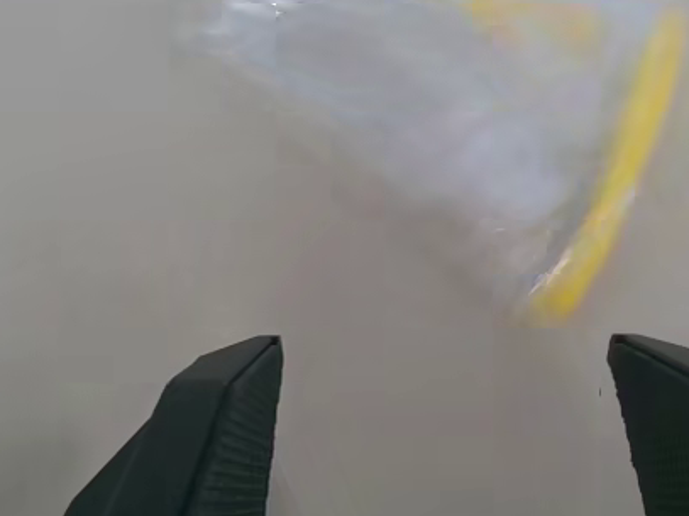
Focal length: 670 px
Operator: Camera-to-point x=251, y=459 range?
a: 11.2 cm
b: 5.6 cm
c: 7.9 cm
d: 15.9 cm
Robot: c
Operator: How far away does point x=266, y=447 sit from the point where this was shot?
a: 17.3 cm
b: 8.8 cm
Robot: b
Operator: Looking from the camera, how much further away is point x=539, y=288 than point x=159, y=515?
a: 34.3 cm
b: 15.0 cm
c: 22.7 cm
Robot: b
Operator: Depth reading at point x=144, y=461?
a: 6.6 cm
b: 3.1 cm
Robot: a
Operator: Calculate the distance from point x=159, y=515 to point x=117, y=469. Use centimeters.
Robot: 0.8 cm
